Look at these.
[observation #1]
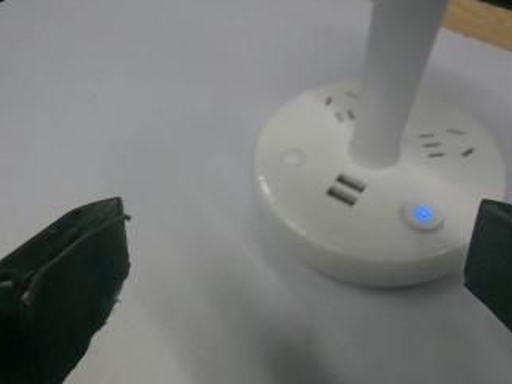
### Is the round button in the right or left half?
right

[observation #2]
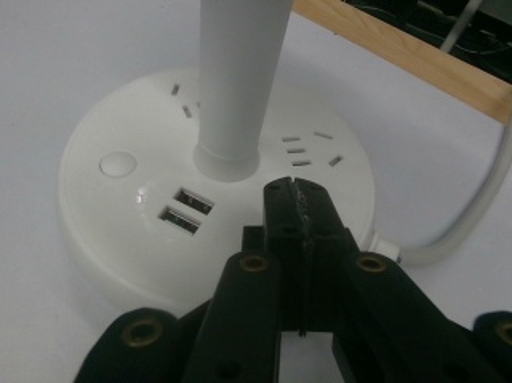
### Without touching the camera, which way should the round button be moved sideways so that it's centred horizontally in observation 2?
right

